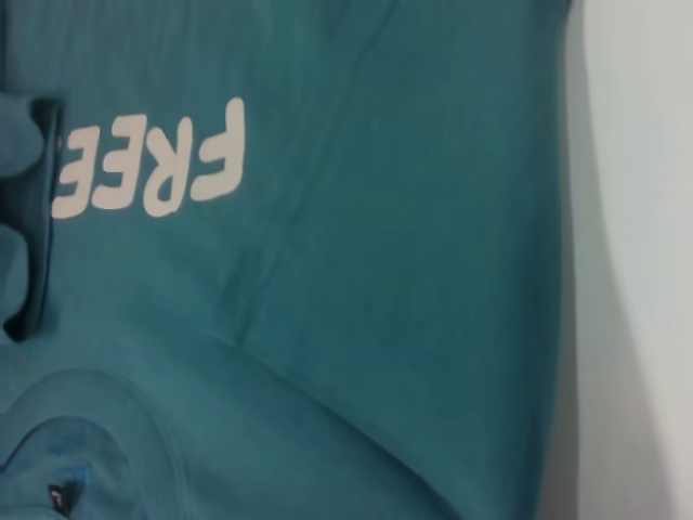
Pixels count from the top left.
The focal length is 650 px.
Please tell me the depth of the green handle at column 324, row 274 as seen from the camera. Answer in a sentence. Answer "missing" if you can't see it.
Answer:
missing
Locate the shirt with one point. Answer "missing" if you can't see it.
Answer:
column 413, row 271
